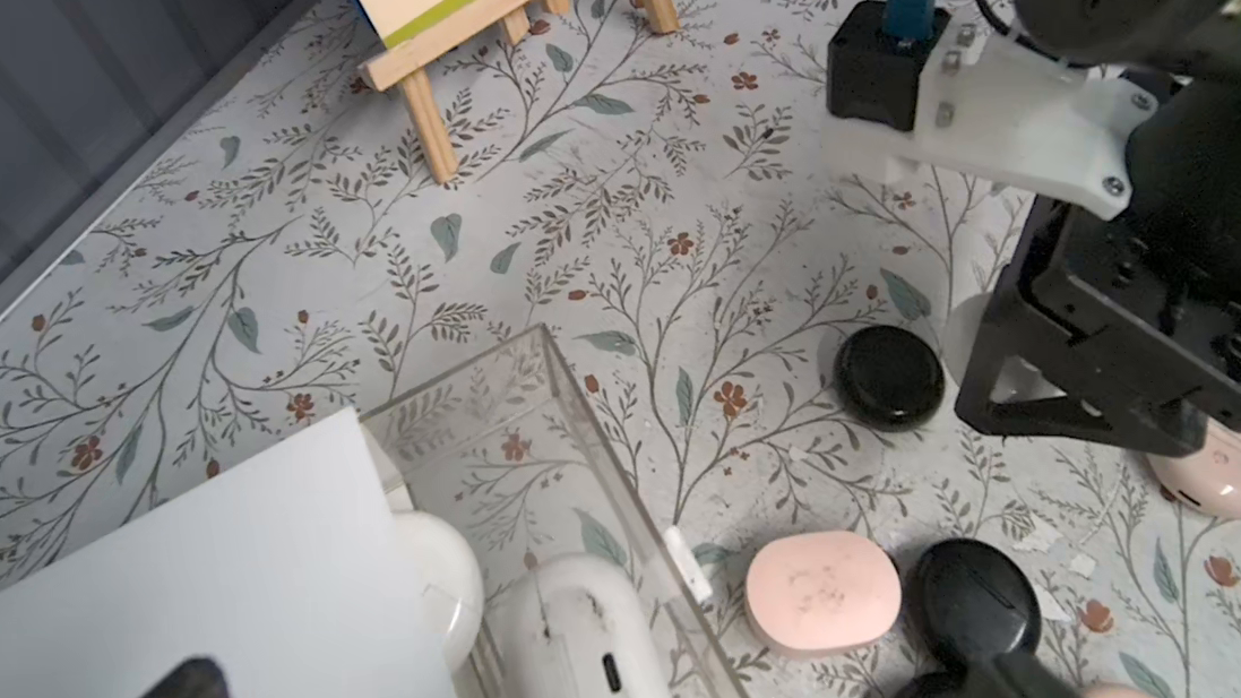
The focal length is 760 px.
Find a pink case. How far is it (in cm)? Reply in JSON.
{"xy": [825, 594], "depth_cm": 28.8}
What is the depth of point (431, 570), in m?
0.21
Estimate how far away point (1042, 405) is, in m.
0.25
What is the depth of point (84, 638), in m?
0.19
